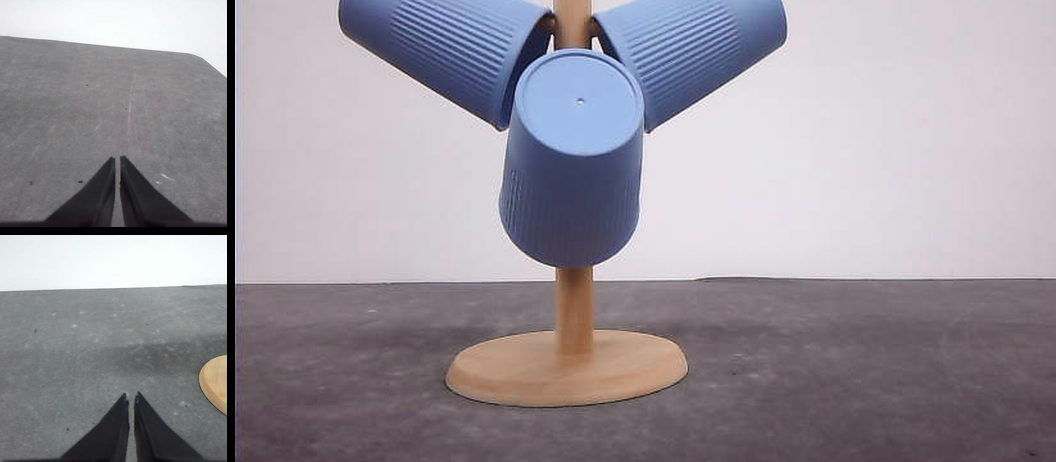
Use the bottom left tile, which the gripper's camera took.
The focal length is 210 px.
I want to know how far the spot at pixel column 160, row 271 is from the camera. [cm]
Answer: 71.9 centimetres
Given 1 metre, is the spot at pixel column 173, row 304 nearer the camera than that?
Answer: yes
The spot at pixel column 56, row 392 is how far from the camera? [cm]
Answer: 30.3 centimetres
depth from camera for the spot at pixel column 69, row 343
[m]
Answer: 0.417 metres
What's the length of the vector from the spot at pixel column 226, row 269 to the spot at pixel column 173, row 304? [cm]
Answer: 32.5 centimetres
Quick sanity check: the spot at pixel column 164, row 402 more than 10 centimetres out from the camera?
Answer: yes
